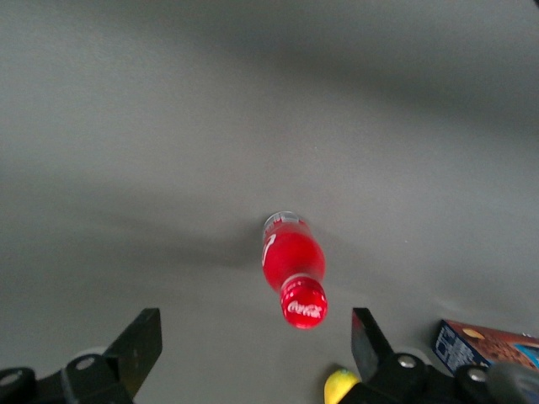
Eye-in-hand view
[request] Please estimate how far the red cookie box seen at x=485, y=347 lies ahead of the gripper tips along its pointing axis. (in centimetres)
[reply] about 17.4 cm
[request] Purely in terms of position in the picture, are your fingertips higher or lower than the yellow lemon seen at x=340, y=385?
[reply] higher
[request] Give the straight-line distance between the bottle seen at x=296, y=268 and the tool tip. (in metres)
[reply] about 0.070 m
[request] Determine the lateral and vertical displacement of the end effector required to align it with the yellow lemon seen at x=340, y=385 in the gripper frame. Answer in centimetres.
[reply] right: 8.5 cm, down: 17.9 cm
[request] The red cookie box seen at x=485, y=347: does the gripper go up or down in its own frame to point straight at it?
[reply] down
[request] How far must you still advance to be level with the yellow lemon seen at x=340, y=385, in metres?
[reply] about 0.189 m
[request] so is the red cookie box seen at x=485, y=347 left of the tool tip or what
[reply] no
